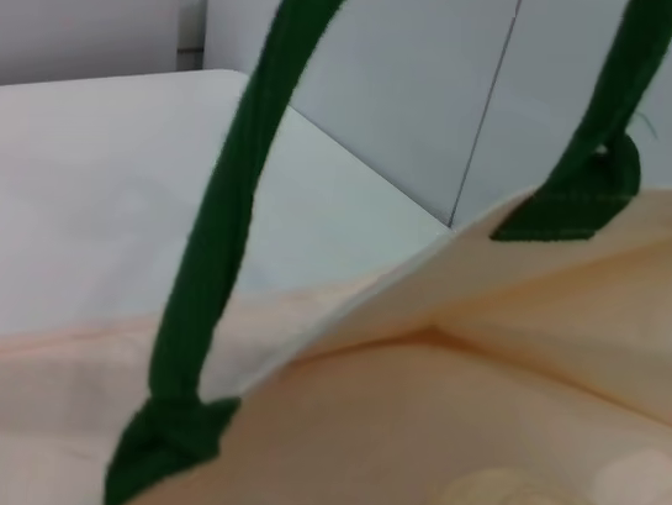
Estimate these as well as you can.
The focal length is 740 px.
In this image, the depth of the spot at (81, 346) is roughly 40 cm.
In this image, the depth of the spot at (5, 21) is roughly 70 cm.
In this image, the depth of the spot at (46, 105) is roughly 64 cm.
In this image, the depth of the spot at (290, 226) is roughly 55 cm.
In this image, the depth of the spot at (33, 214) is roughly 50 cm.
